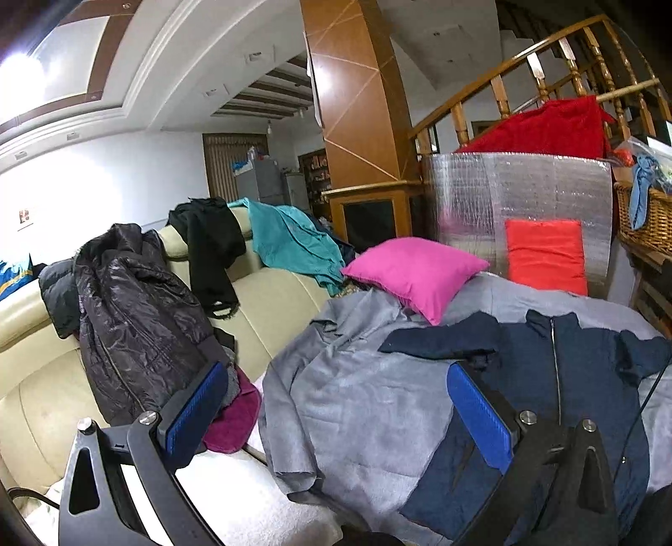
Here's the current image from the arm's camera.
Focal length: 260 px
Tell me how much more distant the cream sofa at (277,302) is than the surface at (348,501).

Looks like 0.431 metres.

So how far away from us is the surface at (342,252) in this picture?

The surface at (342,252) sits about 1.023 metres away.

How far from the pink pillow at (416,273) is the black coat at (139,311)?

They're about 0.704 metres apart.

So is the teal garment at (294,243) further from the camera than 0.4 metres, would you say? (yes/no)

Yes

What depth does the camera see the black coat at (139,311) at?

Roughly 0.393 metres.

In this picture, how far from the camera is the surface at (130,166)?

Approximately 2.439 metres.

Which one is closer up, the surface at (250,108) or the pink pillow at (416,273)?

The pink pillow at (416,273), it seems.

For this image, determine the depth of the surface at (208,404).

0.085 metres or so.

